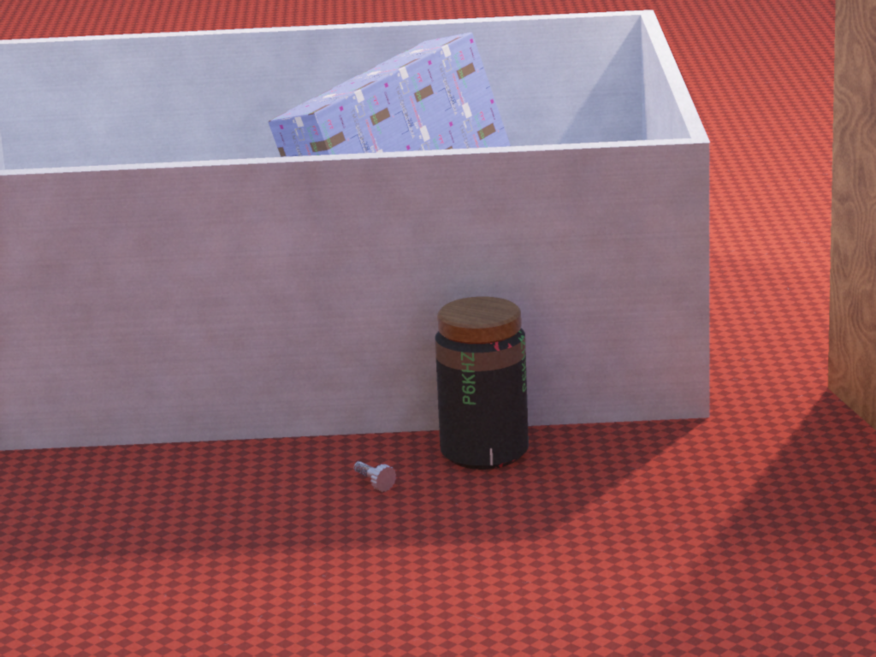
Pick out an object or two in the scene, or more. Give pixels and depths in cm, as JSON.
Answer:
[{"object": "bolt", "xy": [377, 475], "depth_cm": 168.5}]

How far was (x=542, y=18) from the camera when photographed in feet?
6.805

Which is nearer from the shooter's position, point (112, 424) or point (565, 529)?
point (565, 529)

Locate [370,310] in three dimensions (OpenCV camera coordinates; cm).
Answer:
(-5.0, -1.3, 175.6)

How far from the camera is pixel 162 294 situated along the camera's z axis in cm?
174.8

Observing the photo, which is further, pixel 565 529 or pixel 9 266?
pixel 9 266

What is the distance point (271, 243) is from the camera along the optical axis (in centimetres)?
173.4

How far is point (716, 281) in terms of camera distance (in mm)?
2065

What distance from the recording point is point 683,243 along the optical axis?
1740mm

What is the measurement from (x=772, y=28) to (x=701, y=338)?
1.183 meters

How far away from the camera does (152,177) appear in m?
1.714

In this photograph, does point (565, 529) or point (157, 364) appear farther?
point (157, 364)

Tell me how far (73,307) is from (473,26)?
0.511 m

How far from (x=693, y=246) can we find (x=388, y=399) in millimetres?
258

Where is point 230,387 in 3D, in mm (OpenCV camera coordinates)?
(-157, 44, 1776)

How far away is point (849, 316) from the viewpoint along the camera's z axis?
5.830 ft

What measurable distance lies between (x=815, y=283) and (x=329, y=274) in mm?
513

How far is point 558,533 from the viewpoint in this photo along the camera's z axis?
5.319 feet
